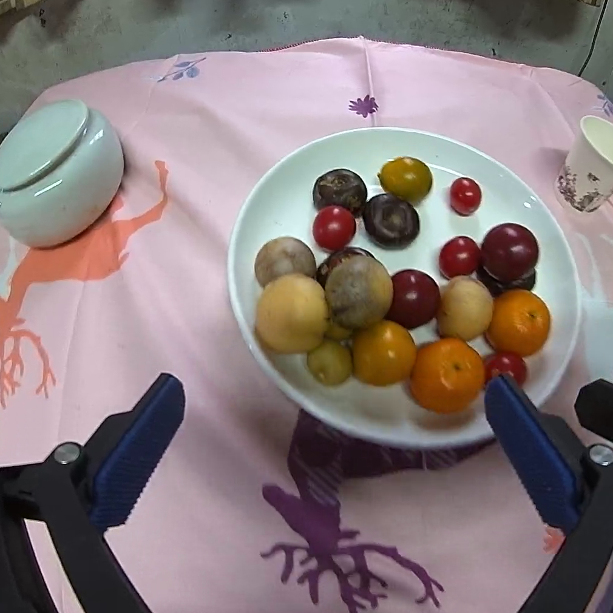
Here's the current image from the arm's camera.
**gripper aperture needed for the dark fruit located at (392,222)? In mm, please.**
Just about 40 millimetres.

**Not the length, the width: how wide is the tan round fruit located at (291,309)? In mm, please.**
40 millimetres or so.

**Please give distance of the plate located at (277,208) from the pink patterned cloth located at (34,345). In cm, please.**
approx 22.5 centimetres

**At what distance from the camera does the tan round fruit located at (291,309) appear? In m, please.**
Looks like 0.194 metres.

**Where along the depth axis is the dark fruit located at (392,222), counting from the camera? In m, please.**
Around 0.261 metres.

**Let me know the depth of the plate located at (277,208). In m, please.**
Estimated at 0.274 metres.

